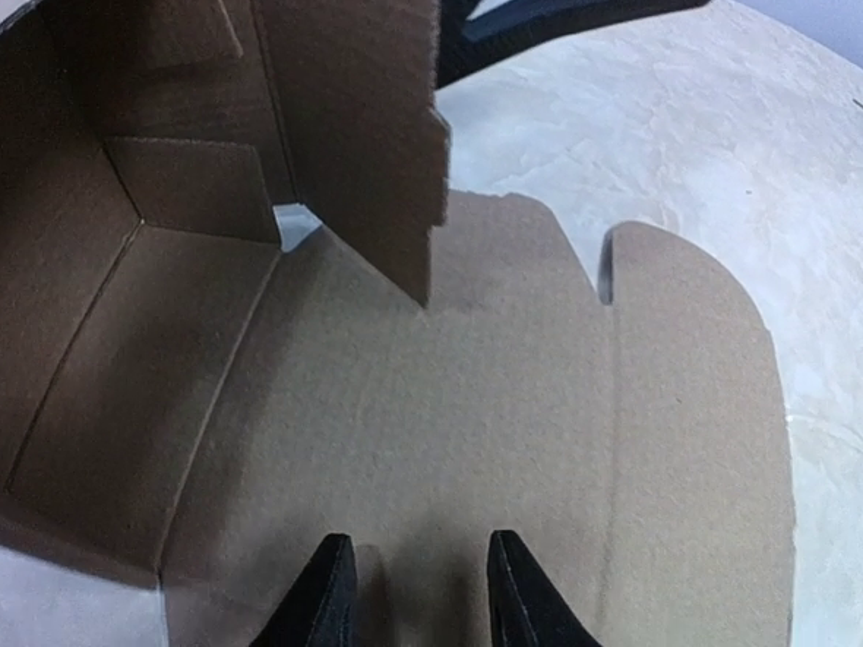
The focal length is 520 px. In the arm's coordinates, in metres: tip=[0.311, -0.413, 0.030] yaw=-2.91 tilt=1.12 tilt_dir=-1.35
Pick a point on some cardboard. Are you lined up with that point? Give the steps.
Cardboard: at (183, 398)
Going straight down, the gripper lands at: (418, 566)
Offset right in the picture ~ -0.064 m
Offset up in the picture ~ 0.042 m
Picture right, in the arm's axes = (cos(yaw), sin(yaw)) = (cos(-2.91), sin(-2.91)) = (-0.973, -0.230)
Picture up, in the arm's axes = (-sin(yaw), cos(yaw)) = (0.230, -0.973)
Move = offset right * picture right + offset up * picture up = -0.064 * (-0.973, -0.230) + 0.042 * (0.230, -0.973) = (0.072, -0.026) m
Goal = tip + move = (0.311, -0.413) + (0.072, -0.026) = (0.383, -0.439) m
Distance to move = sqrt(0.072**2 + (-0.026)**2) = 0.077 m
Lined up (within 0.02 m)? 0.077 >= 0.02, so no
